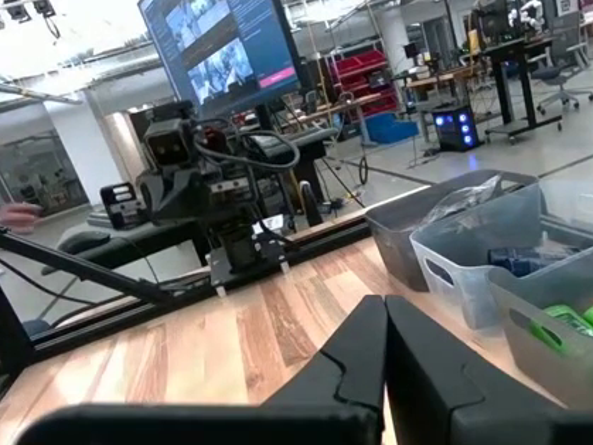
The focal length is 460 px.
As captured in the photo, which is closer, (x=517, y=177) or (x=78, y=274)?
(x=517, y=177)

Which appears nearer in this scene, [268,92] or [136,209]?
[136,209]

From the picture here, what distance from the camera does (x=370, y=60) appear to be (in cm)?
497.5

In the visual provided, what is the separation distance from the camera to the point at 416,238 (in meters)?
0.49

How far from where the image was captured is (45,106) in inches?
182.71

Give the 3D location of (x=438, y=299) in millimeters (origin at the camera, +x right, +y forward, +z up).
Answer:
(158, 494, -86)

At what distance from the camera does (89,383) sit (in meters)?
0.60

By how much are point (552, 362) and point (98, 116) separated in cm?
507.8

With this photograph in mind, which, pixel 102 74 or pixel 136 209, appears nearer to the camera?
pixel 136 209

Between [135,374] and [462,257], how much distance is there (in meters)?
0.42

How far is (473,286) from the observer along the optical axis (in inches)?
14.83

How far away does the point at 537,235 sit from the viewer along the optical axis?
1.745 ft

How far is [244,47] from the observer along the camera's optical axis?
3.760ft

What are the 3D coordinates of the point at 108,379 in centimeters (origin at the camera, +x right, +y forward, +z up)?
(-23.5, 59.2, -19.7)

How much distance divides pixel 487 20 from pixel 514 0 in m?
0.34

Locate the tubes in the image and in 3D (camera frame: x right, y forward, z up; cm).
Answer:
[525,261], at (23.8, 45.2, -4.0)

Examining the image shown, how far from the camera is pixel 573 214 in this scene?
1.610ft

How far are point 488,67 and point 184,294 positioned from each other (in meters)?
4.46
